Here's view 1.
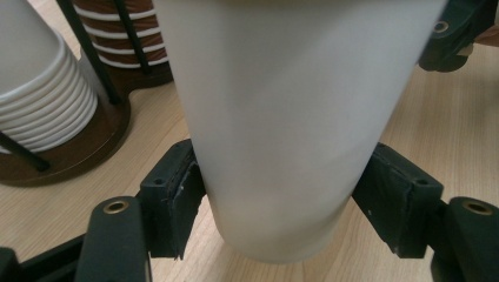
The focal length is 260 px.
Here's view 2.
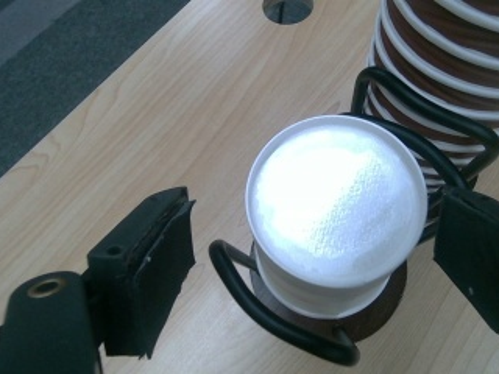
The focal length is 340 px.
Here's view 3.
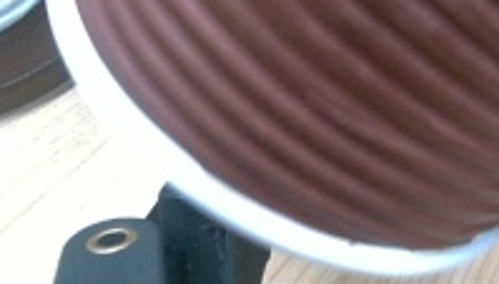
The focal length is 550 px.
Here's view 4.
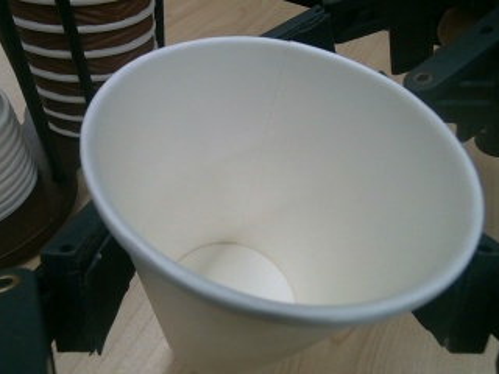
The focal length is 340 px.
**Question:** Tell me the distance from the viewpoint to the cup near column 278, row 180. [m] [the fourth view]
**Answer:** 0.106 m

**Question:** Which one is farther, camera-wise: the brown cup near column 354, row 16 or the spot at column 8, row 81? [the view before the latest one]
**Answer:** the spot at column 8, row 81

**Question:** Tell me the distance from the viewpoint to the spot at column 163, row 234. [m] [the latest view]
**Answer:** 0.103 m

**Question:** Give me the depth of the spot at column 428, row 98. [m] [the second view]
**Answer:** 0.131 m

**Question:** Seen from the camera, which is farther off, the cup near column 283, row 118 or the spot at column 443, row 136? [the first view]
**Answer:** the spot at column 443, row 136

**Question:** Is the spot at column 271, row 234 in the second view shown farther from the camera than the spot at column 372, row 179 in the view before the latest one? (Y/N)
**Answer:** Y

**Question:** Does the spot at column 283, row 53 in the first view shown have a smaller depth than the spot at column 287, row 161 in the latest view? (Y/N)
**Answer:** Y

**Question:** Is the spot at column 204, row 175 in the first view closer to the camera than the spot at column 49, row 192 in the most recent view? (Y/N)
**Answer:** Y

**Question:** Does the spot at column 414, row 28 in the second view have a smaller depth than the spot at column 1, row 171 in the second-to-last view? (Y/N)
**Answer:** Y

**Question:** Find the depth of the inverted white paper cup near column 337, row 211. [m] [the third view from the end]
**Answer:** 0.105 m

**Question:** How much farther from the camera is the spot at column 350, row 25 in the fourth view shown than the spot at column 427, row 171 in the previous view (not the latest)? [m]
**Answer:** 0.091 m

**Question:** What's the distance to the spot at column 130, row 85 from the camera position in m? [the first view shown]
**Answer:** 0.212 m

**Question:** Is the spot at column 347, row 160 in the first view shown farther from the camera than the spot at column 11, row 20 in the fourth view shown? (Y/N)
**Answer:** N

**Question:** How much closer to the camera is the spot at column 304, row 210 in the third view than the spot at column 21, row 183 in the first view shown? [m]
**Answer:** 0.097 m

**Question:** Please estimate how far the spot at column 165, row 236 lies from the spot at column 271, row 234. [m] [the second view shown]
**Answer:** 0.036 m

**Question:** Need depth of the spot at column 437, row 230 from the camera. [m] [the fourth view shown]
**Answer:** 0.066 m

